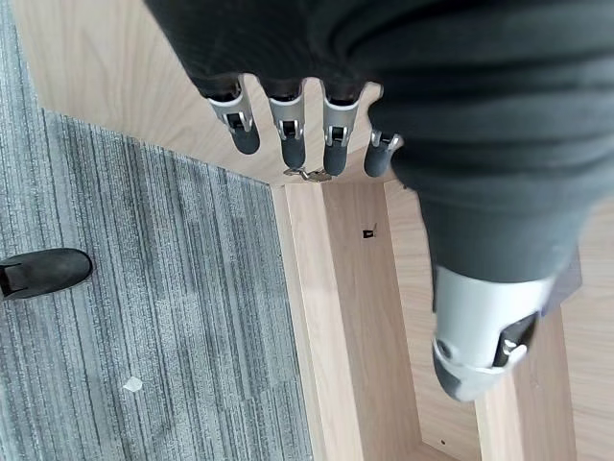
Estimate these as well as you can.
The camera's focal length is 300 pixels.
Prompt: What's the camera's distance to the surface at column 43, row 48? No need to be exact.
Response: 13 in

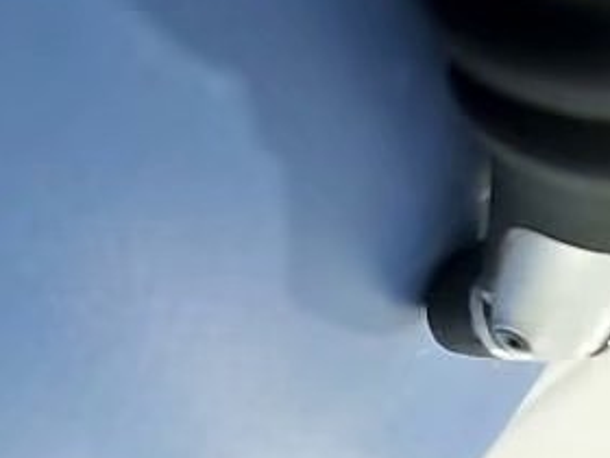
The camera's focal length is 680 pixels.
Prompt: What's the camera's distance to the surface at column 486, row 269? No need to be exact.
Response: 4 in

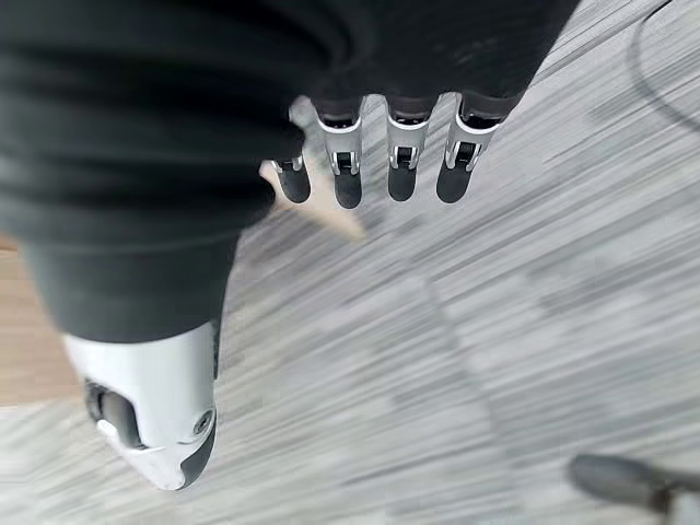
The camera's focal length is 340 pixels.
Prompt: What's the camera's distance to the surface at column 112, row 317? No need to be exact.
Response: 2 in

